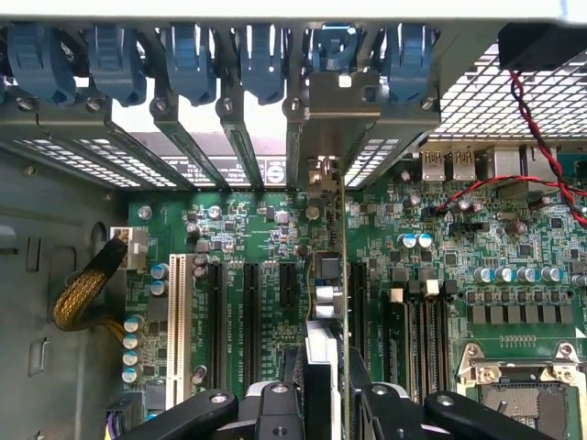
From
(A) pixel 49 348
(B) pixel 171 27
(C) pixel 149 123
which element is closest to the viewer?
(B) pixel 171 27

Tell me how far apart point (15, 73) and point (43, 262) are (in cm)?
8.7

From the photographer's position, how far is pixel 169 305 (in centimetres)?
19.9

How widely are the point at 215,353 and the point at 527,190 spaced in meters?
0.196

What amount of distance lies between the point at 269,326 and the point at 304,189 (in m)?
0.084

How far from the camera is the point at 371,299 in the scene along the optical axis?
0.214m

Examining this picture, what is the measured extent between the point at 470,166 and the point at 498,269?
2.52 inches

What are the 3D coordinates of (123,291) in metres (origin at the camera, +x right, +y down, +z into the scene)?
(-0.100, 0.040, 0.212)

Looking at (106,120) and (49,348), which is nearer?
(106,120)

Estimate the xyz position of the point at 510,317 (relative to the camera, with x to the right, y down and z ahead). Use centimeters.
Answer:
(12.6, 5.4, 20.8)

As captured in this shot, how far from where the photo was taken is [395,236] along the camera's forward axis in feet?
0.716

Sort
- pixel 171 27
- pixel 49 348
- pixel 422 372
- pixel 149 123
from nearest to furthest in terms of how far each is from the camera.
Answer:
pixel 171 27 < pixel 149 123 < pixel 49 348 < pixel 422 372

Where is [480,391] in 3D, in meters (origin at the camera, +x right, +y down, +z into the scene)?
(0.109, 0.098, 0.208)

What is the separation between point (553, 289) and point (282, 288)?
0.164m

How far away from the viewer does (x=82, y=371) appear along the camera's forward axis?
180 millimetres

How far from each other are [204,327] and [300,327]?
56mm

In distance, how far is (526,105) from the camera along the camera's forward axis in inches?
4.16

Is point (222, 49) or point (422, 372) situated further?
point (422, 372)

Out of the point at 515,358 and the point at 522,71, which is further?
the point at 515,358

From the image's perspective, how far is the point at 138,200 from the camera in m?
0.217

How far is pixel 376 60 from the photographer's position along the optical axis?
106 millimetres

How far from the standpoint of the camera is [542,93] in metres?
0.136

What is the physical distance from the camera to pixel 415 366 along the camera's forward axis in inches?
8.19
